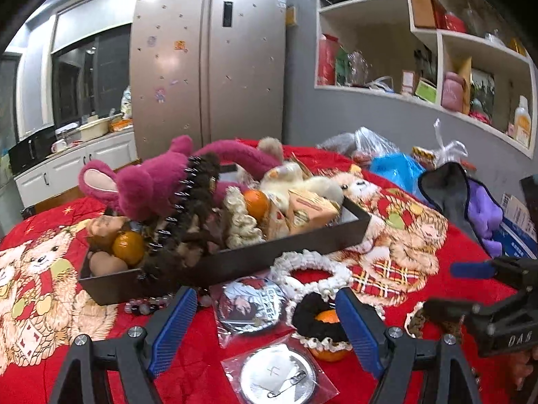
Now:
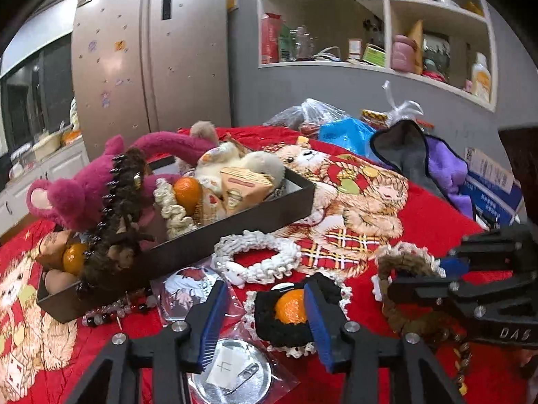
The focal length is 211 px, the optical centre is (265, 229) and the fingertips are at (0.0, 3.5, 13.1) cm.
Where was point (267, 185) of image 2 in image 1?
[333, 211]
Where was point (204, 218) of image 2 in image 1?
[269, 232]
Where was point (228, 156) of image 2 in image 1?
[293, 176]
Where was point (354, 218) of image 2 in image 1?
[399, 252]
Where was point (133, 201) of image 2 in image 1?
[206, 204]
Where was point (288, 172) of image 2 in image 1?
[345, 200]
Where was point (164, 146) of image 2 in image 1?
[235, 155]
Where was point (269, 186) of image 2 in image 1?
[335, 213]
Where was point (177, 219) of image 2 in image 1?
[248, 228]
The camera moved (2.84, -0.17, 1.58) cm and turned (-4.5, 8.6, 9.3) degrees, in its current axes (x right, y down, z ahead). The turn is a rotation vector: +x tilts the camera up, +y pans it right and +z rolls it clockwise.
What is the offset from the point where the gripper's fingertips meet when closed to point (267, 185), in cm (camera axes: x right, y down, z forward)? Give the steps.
In image 1: (333, 211)
Lens distortion: too large to triangulate
Estimated depth ~ 18.0 cm
Right of the camera = (x - centre x) * depth / focal length = (267 - 265) * 18.0 / 211 = 0.2 cm
Down from the camera = (y - centre y) * depth / focal length = (185 - 229) * 18.0 / 211 = -3.8 cm
Offset = (right, down, depth) - fingertips = (0.2, -3.8, 18.0) - (0.0, 3.5, 13.1) = (0.2, -7.3, 4.9) cm
Between the fingers? no
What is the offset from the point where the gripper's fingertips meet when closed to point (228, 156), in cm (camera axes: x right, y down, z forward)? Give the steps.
In image 1: (293, 176)
Lens distortion: too large to triangulate
Estimated depth ~ 23.4 cm
Right of the camera ~ -4.3 cm
Down from the camera ~ -8.6 cm
Offset = (right, down, depth) - fingertips = (-4.3, -8.6, 23.4) - (0.0, 3.5, 13.1) = (-4.3, -12.1, 10.3) cm
Between the fingers? no
